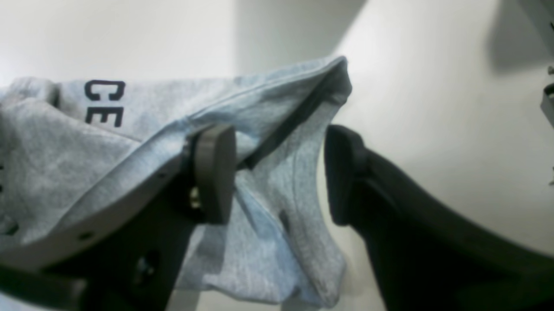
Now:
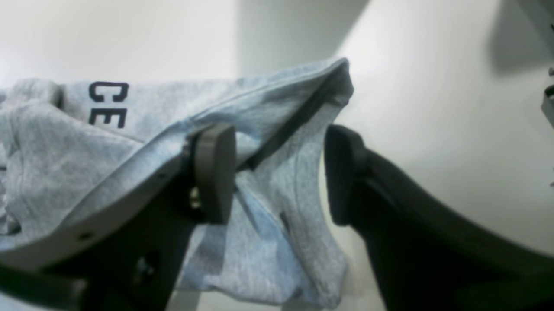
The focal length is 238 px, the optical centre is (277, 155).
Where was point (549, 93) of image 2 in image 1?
[548, 92]
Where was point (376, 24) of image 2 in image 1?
[375, 23]
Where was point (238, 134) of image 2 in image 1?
[237, 133]
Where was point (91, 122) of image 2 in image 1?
[88, 120]
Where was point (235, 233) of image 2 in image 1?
[233, 232]
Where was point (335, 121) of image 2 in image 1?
[333, 120]
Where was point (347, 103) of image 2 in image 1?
[345, 101]
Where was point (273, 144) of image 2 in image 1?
[271, 143]
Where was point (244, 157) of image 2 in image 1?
[242, 157]
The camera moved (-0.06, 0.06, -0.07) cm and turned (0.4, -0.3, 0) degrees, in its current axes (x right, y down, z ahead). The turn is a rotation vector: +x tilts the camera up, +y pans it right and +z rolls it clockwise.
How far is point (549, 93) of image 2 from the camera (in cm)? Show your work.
Same point in image 1: (548, 92)
Lens distortion: too large to triangulate
Depth by eye ≈ 19.3 cm
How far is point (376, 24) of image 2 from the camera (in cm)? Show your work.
Same point in image 1: (375, 23)
Lens distortion: small
Without the rotation = (375, 23) rotated by (-0.4, 0.3, 0) degrees = (376, 25)
Disparity in y = 25 − 24 = 1 px, too small to triangulate
Depth by eye ≈ 20.9 cm
